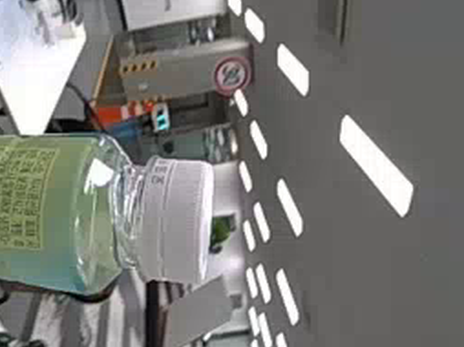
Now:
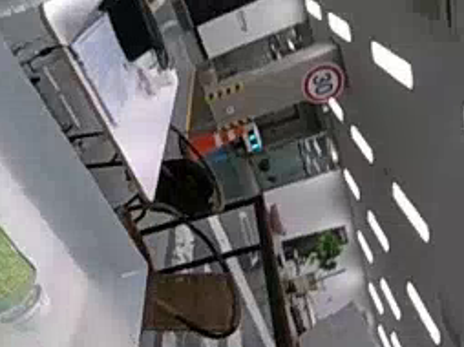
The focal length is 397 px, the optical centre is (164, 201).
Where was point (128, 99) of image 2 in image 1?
[19, 40]
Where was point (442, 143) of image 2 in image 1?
[323, 149]
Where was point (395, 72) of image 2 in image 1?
[294, 77]
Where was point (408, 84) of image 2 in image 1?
[302, 91]
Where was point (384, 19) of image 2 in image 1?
[292, 27]
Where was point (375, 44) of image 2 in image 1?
[282, 48]
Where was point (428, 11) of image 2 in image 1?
[327, 27]
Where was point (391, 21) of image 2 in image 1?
[298, 29]
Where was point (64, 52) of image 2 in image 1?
out of view
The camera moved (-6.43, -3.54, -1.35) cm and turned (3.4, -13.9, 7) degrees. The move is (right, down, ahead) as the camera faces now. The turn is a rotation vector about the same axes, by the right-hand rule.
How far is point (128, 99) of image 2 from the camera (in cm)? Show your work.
Match in image 1: (19, 40)
Lens distortion: small
Corrected for the turn = (19, 40) rotated by (-3.4, 13.9, -7) degrees = (107, 87)
Parallax in x = 107 − 128 = -21 px
Pixels from centre = 107 − 164 = -57 px
Depth = (focal length × move right − pixels from centre × move ahead) / parallax = (397 × (-6.43) − (-57) × (-1.35)) / (-21) = (-2552.71 − 76.95) / (-21) = -2629.66 / (-21) = 125.2 cm
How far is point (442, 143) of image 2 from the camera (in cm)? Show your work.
Match in image 1: (323, 149)
Lens distortion: small
Corrected for the turn = (323, 149) rotated by (-3.4, 13.9, -7) degrees = (440, 139)
Parallax in y = 139 − 143 = -4 px, too small to triangulate
Depth ≈ 414.5 cm
